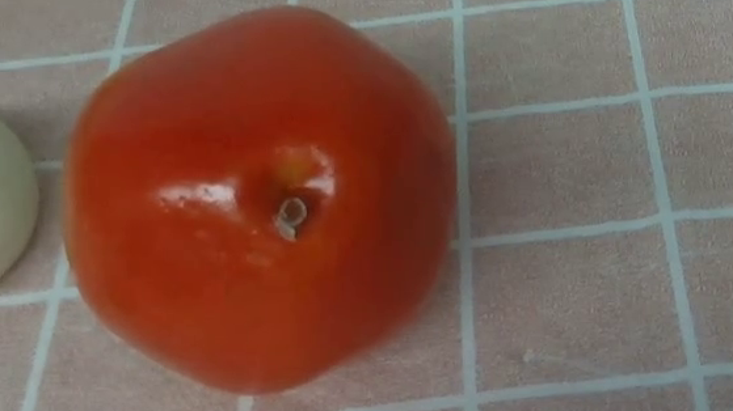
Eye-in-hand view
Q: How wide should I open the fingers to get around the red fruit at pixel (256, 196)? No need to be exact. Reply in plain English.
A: I'd say 77 mm.
